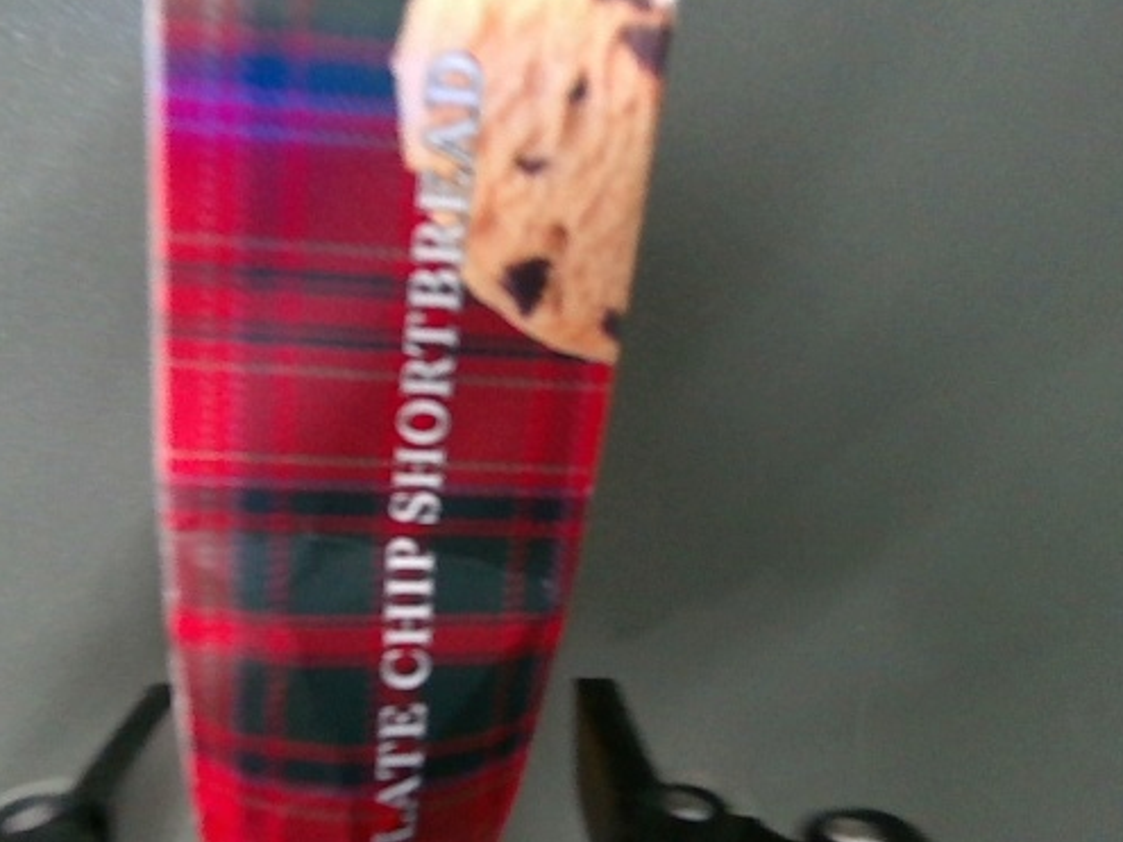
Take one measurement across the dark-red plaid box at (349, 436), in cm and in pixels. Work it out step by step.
True span ~ 5.2 cm
Edges: (157, 436), (604, 436)
Span in pixels = 604 - 157 = 447 px
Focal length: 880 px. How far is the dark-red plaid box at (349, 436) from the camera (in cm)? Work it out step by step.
Distance = focal length * true span / span in pixels = 880 * 5.2 / 447 = 10.2 cm
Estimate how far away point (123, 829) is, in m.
0.122
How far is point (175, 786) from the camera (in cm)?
14.5
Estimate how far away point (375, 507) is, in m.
0.101
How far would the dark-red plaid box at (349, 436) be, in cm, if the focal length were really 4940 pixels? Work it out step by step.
Distance = focal length * true span / span in pixels = 4940 * 5.2 / 447 = 57.5 cm
